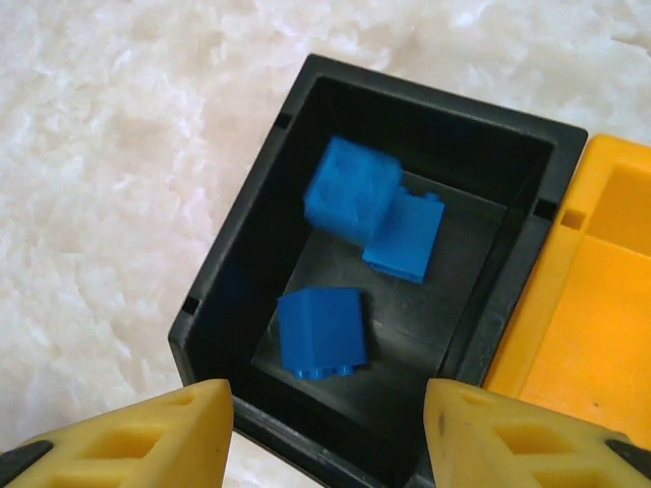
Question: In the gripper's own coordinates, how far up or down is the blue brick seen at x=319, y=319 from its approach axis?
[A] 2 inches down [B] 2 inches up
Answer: A

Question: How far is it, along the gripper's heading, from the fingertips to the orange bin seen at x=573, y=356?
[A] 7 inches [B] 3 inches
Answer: B

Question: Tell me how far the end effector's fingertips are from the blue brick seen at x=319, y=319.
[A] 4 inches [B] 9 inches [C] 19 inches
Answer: A

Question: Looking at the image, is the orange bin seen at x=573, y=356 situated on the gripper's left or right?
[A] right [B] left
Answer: A

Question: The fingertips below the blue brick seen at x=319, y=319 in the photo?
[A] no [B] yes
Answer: B

